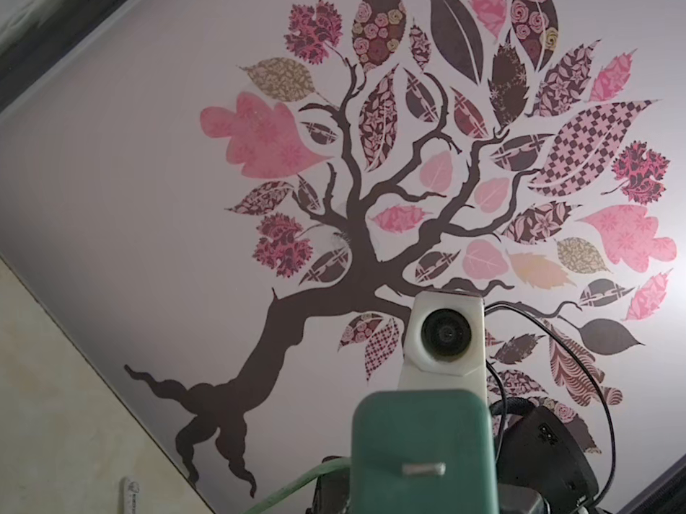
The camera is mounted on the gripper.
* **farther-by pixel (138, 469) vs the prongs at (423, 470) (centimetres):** 53.2
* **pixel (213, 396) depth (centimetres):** 73.7
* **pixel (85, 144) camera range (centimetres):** 75.4
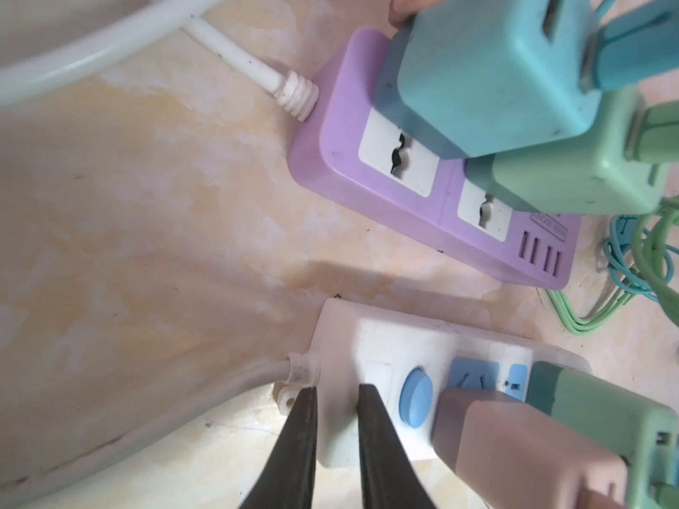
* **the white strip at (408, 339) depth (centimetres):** 11.0
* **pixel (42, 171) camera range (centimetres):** 7.9
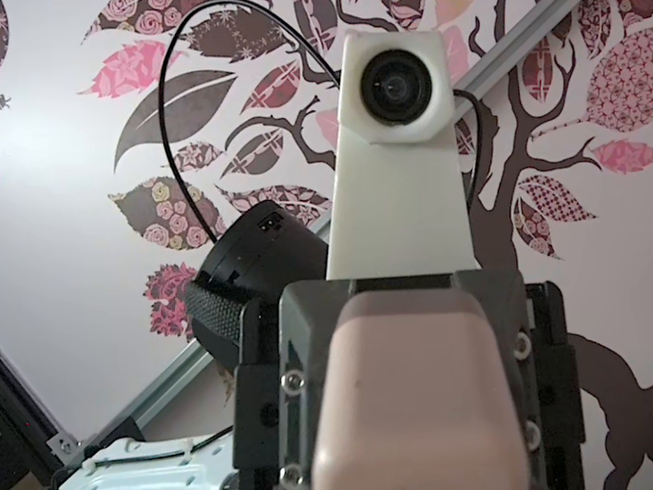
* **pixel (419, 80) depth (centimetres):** 19.2
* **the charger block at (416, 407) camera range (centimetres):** 8.6
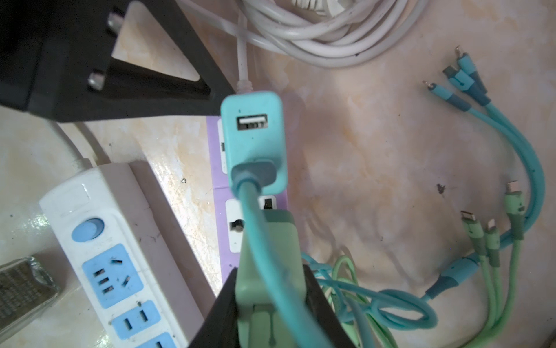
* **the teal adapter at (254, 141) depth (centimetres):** 7.9
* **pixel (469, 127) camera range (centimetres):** 15.3
